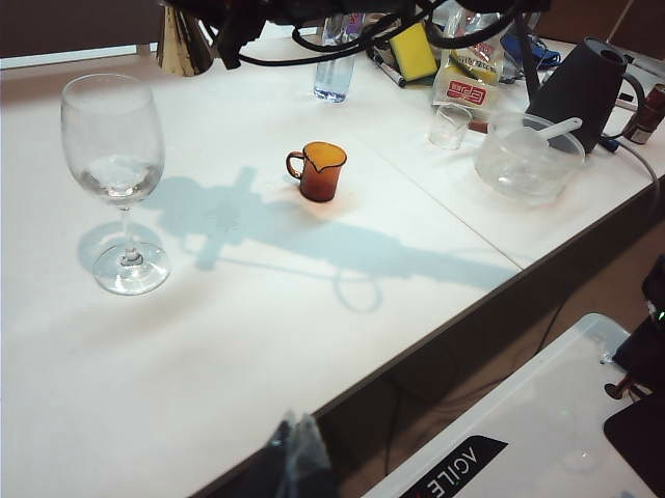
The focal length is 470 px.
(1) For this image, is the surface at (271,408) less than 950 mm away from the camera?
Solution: Yes
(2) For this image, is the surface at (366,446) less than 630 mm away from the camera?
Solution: No
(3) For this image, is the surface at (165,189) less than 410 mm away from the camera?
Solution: No
